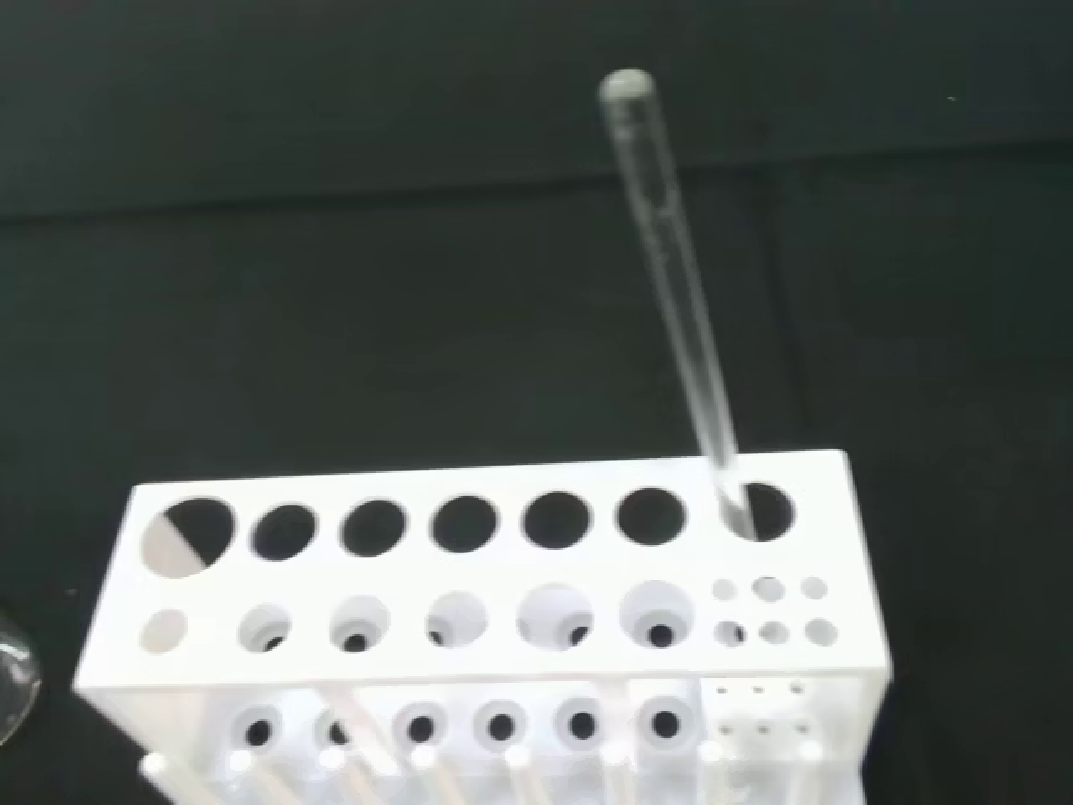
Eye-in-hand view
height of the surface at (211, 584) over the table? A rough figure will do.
approximately 9 cm

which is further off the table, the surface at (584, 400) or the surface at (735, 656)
the surface at (735, 656)

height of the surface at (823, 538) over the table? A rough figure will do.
approximately 9 cm

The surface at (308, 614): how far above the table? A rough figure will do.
approximately 9 cm

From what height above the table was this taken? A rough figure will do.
approximately 35 cm

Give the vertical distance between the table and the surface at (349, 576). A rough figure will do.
approximately 9 cm

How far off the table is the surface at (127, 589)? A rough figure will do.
approximately 9 cm

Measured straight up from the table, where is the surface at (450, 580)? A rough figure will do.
approximately 9 cm

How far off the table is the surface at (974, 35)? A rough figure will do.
approximately 0 cm

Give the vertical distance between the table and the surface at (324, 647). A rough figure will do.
approximately 9 cm

